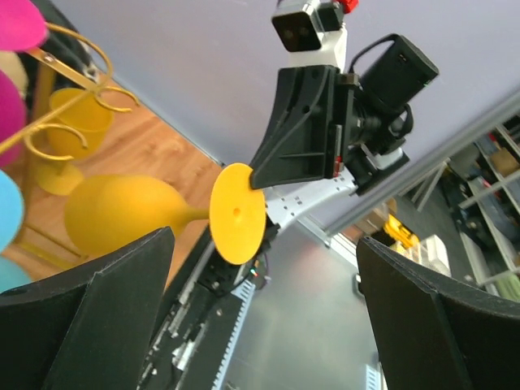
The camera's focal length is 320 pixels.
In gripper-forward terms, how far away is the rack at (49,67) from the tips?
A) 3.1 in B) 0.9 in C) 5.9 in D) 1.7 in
C) 5.9 in
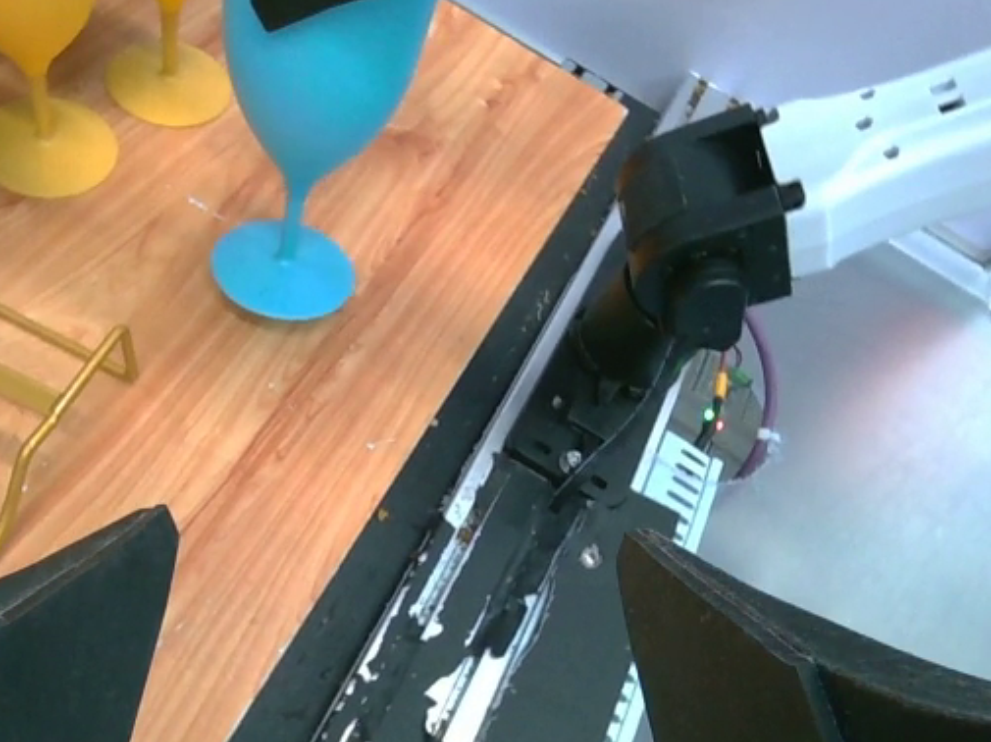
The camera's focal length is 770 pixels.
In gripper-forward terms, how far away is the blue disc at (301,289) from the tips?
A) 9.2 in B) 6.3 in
A) 9.2 in
